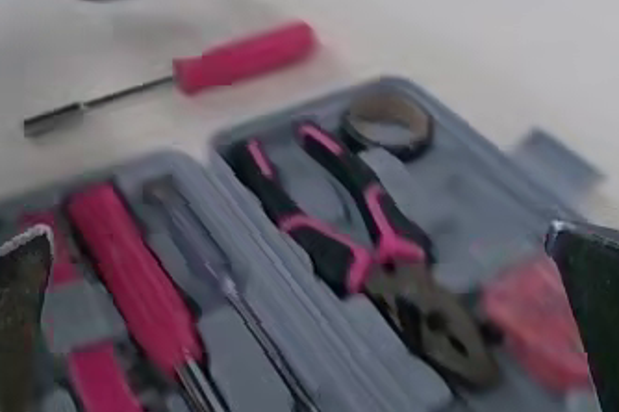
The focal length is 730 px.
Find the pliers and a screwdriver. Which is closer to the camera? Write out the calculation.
Pliers: pixel (390, 273), depth ≈ 27.8 cm
Screwdriver: pixel (271, 51), depth ≈ 40.5 cm
Comparison: 27.8 < 40.5
Closer to the camera: pliers
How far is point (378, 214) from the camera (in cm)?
30.1
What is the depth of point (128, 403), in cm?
23.7
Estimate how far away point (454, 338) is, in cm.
25.6
